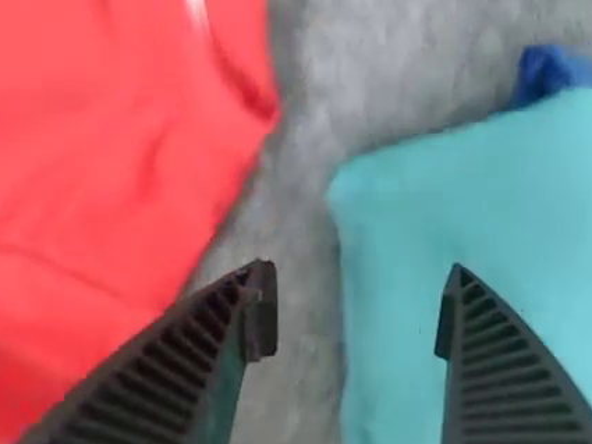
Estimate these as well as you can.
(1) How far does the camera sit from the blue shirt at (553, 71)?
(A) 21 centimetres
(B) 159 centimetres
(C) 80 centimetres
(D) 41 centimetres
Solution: (A) 21 centimetres
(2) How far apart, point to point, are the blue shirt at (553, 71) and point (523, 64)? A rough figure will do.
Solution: 1 centimetre
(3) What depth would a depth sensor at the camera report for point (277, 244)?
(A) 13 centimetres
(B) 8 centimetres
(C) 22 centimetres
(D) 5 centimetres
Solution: (C) 22 centimetres
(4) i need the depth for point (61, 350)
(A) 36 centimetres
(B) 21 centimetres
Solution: (B) 21 centimetres
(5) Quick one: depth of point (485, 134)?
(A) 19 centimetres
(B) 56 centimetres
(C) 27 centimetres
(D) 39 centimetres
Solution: (A) 19 centimetres
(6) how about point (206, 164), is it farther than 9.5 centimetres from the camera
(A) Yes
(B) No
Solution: (A) Yes
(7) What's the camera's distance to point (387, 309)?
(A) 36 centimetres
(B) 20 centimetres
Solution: (B) 20 centimetres
